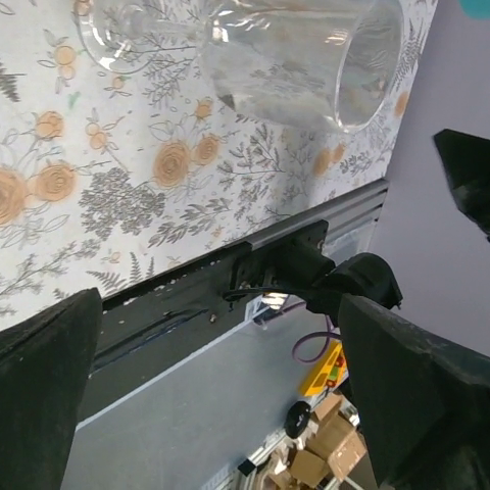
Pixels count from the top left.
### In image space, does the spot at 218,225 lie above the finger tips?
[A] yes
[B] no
[A]

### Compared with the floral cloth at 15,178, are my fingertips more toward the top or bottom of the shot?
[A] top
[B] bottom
[B]

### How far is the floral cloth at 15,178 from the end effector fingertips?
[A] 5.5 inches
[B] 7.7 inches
[B]

